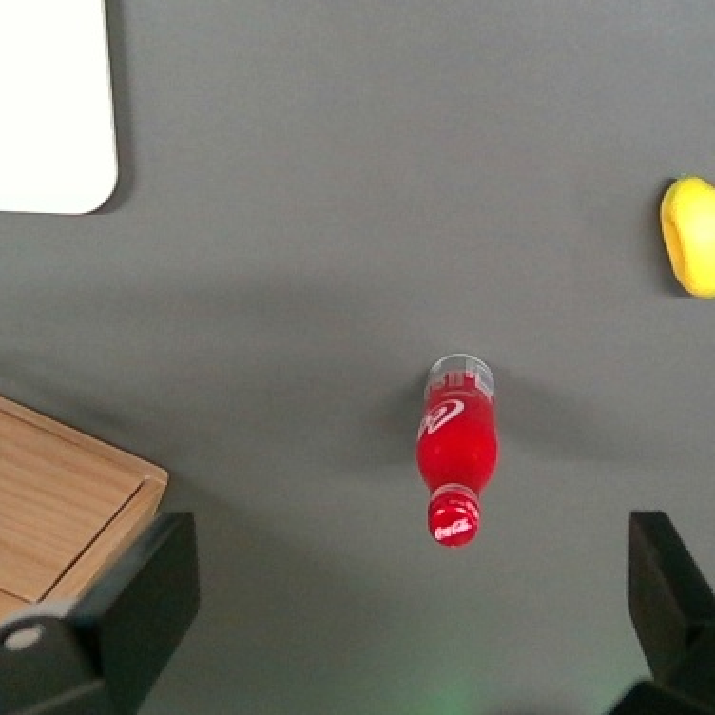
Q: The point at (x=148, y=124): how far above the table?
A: approximately 0.0 in
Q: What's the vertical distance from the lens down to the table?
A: approximately 20.9 in
